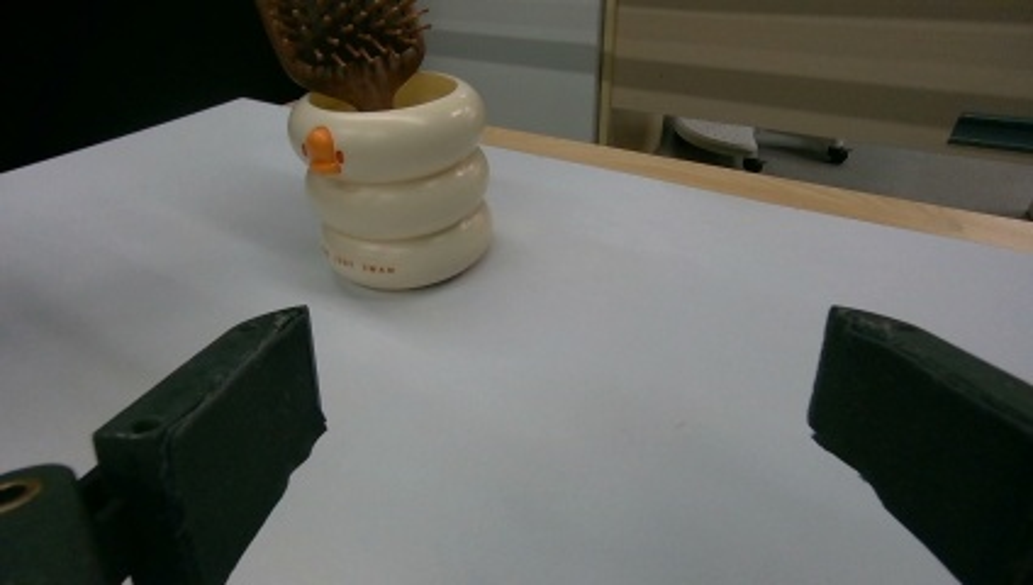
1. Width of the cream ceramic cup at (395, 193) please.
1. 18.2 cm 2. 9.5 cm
2
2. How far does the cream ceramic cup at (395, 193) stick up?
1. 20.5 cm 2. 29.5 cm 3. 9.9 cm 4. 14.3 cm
3
